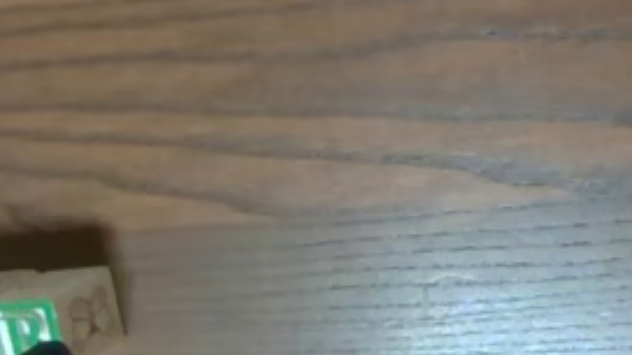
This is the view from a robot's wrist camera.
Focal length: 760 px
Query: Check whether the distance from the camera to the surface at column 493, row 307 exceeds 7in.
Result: Yes
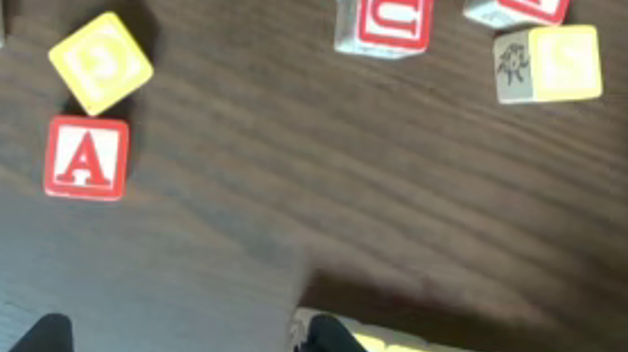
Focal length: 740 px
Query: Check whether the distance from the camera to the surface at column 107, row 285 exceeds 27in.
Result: No
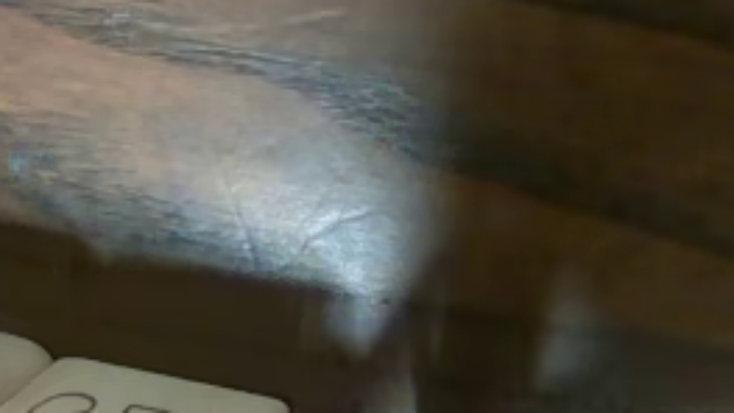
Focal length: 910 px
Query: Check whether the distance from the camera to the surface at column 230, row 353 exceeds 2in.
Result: Yes
